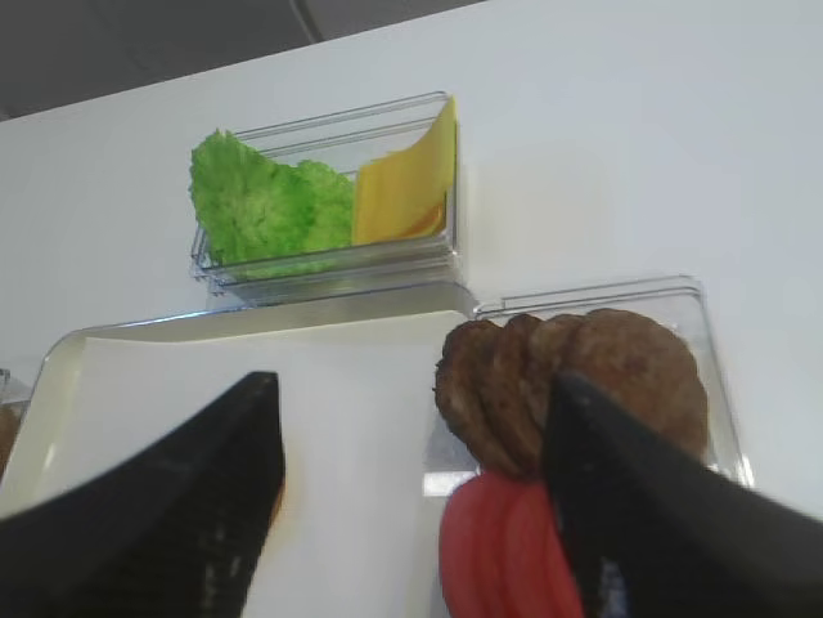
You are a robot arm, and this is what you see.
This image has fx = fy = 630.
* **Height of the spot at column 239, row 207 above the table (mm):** 64
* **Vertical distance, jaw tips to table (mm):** 273
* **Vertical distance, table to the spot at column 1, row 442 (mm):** 19
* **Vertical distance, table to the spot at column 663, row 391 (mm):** 32
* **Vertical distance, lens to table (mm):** 385
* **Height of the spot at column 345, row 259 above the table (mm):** 55
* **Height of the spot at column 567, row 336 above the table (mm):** 59
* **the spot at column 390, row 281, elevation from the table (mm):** 24
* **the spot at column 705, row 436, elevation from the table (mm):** 19
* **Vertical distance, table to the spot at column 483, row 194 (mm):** 0
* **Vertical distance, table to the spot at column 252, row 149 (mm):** 64
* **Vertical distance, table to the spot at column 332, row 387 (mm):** 0
